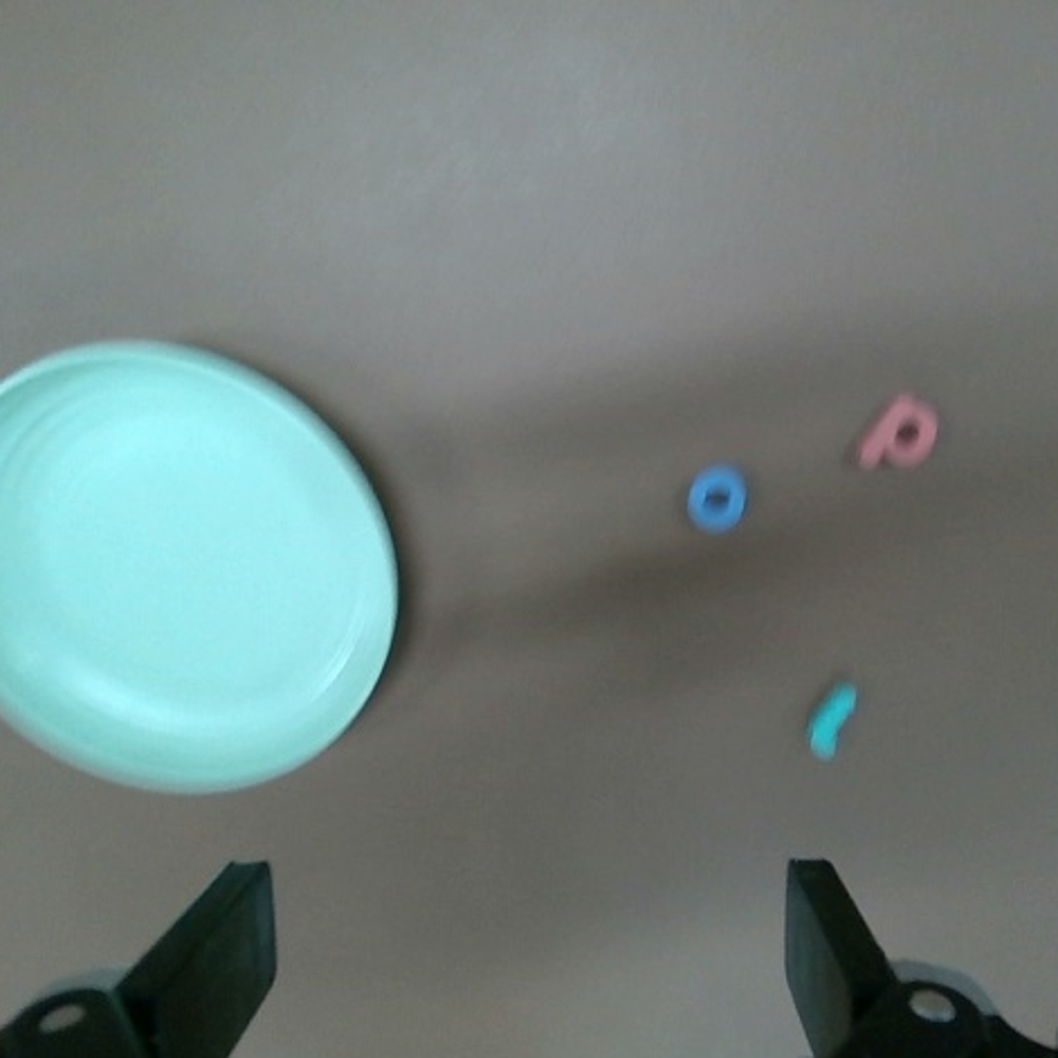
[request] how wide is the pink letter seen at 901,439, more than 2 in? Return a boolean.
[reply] false
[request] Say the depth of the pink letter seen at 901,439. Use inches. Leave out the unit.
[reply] 14.9
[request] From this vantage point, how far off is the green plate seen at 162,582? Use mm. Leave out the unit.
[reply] 388
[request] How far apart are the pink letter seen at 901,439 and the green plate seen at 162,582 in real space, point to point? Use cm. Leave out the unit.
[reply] 33.3
